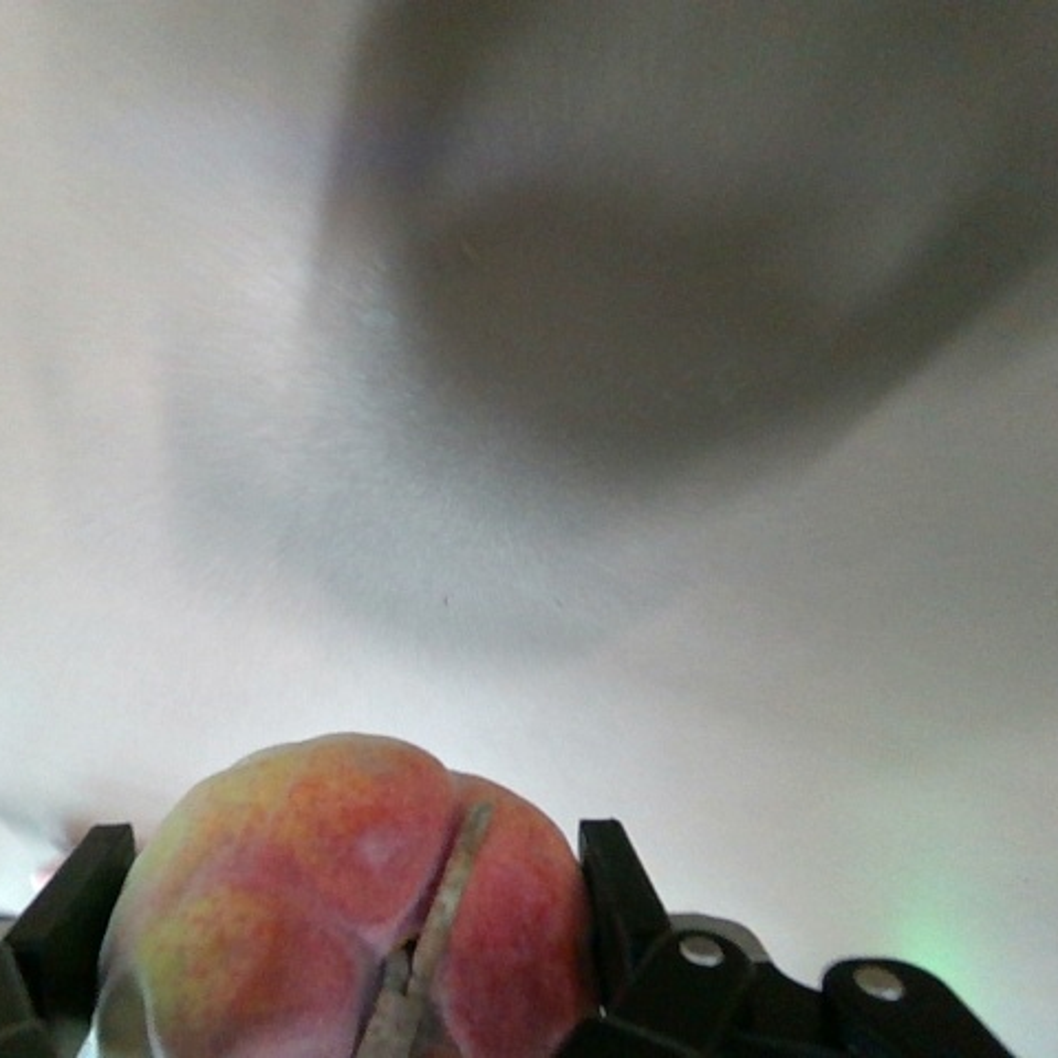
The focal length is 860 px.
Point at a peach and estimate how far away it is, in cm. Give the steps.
Position in the image: (283, 891)
Opposite edges: (122, 895), (585, 895)
Size in the image = 585 − 122 = 463 px
Physical size ≈ 6.9 cm
Distance from the camera = focal length × physical size / size in the image = 860 × 6.9 / 463 = 12.8 cm
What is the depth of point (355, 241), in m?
0.139
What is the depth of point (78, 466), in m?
0.212
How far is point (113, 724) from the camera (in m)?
0.386
